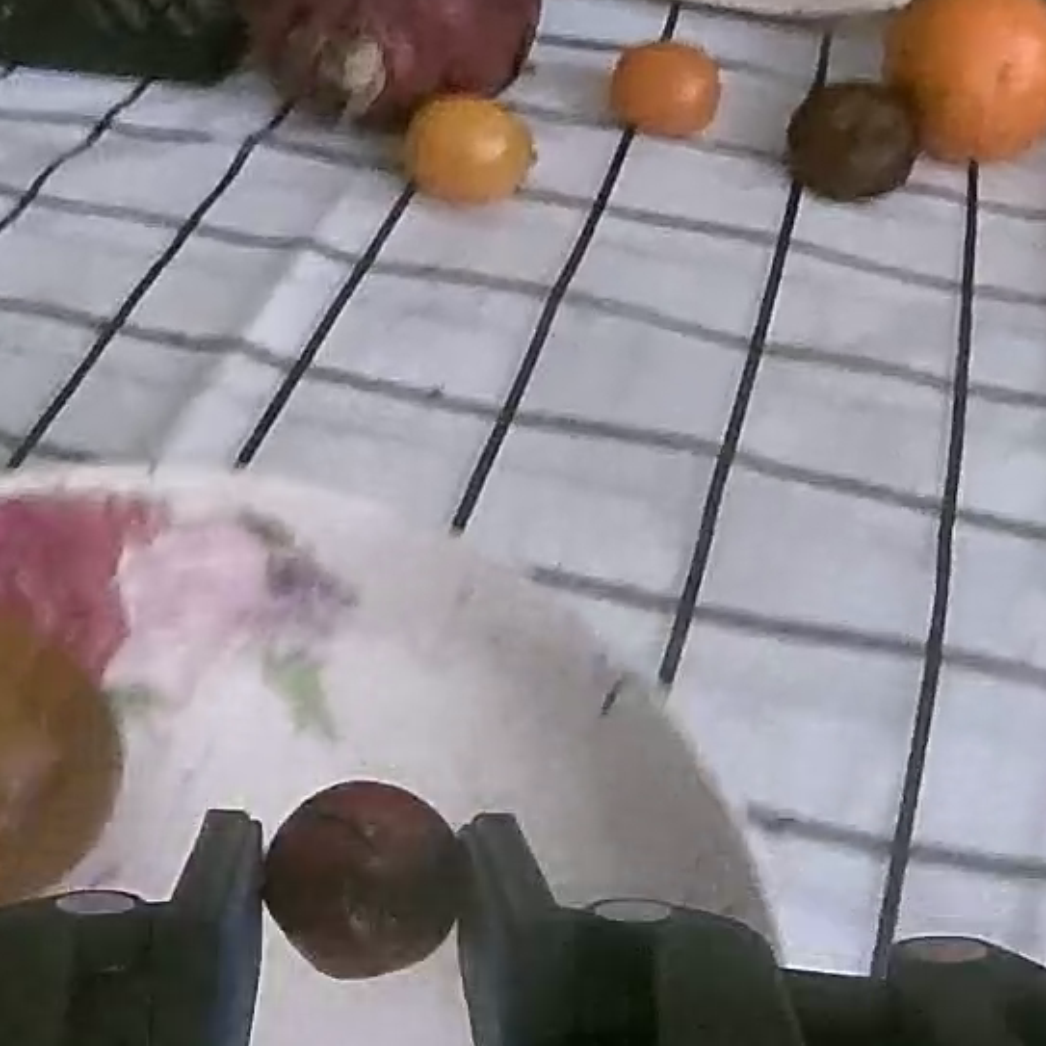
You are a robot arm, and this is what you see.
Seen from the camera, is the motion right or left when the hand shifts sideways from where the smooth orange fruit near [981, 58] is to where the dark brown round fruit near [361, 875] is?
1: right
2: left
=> 2: left
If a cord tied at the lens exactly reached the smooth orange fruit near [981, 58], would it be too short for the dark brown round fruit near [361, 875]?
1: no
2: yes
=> 1: no
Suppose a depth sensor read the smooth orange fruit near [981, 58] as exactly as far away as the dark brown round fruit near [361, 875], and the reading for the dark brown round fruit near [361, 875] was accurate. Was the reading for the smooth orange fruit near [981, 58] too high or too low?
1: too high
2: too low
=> 2: too low
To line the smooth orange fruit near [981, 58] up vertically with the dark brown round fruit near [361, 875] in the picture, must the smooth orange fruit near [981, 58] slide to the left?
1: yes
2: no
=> 1: yes
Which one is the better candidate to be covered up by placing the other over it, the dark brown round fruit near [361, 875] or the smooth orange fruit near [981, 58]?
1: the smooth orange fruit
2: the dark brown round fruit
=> 2: the dark brown round fruit
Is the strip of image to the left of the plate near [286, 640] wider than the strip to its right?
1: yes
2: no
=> 2: no
